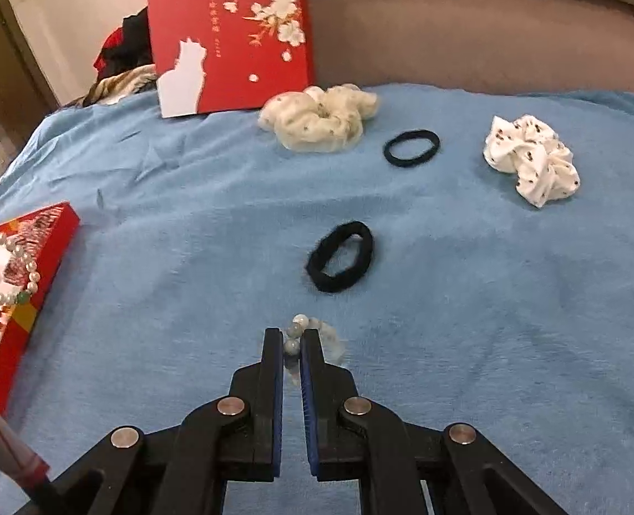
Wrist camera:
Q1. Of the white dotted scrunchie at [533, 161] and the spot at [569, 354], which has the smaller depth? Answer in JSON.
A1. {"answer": "spot at [569, 354]"}

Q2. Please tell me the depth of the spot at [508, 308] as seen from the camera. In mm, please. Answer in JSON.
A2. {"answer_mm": 184}

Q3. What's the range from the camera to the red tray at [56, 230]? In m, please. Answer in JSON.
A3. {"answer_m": 0.274}

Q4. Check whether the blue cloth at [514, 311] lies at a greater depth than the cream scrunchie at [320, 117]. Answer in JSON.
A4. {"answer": false}

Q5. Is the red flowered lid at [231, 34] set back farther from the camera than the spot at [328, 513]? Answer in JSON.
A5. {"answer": true}

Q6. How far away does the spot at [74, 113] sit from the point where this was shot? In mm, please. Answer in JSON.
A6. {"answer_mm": 529}

